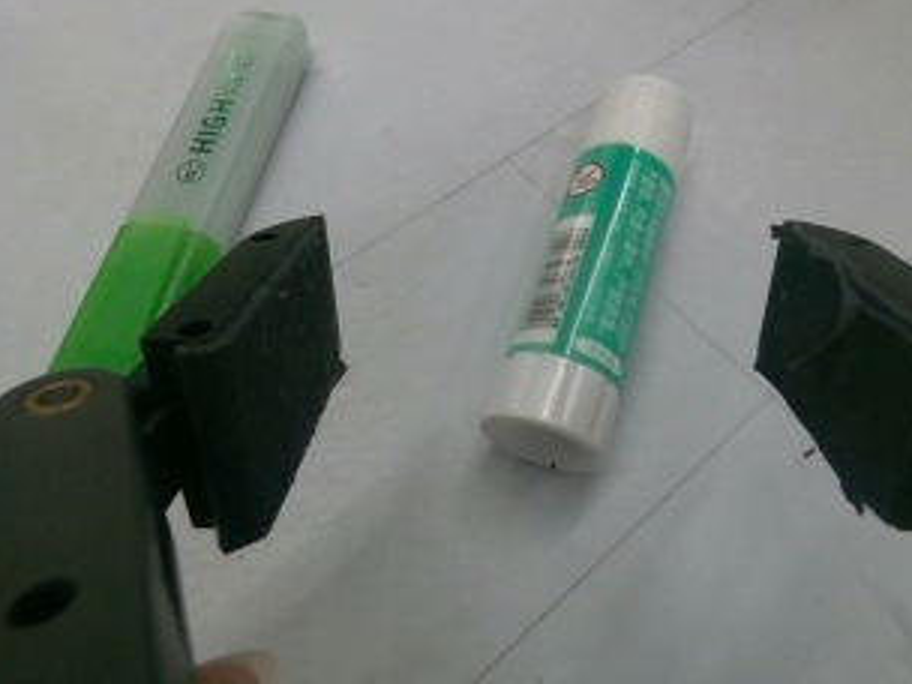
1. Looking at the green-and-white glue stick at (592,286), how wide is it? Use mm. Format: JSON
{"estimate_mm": 23}
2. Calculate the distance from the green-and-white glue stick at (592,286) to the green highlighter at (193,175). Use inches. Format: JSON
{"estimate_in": 4.0}
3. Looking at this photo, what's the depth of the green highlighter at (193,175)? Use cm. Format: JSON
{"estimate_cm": 15.7}
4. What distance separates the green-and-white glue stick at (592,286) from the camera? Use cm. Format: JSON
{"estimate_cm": 13.1}
